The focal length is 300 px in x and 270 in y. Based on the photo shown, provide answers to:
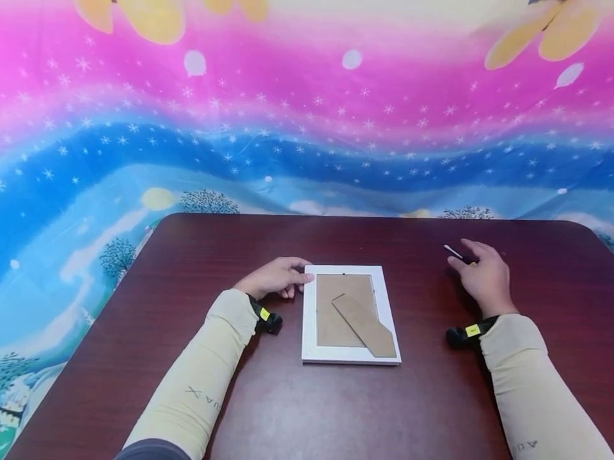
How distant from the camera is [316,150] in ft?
1.881

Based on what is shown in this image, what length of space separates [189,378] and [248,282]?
16.9cm

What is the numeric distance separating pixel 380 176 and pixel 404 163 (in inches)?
2.07

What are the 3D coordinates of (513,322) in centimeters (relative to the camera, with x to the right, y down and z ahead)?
(28.8, 14.4, 43.0)

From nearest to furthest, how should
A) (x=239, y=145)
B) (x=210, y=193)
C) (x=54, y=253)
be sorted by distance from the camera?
(x=54, y=253) → (x=239, y=145) → (x=210, y=193)

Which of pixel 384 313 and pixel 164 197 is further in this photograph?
pixel 164 197

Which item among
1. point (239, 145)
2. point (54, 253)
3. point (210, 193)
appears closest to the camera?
point (54, 253)

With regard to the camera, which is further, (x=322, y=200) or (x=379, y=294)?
(x=322, y=200)

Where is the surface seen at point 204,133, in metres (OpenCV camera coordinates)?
(-0.185, -0.194, 0.536)

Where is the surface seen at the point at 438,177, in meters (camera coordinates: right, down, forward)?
(0.265, -0.118, 0.619)

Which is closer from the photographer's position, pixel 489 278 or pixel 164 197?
pixel 489 278

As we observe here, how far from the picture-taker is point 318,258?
607 mm

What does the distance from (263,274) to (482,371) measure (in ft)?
1.222

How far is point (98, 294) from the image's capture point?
20.94 inches

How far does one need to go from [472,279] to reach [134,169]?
69.2 centimetres

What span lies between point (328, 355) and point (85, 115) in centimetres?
60.8

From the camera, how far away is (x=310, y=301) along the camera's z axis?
1.741 ft

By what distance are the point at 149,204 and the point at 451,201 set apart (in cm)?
69.3

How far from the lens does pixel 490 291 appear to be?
1.584ft

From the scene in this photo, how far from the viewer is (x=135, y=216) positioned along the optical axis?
654mm

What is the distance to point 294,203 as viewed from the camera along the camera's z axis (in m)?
0.704

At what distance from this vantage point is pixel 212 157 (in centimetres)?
58.5

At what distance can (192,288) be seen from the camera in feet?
1.846
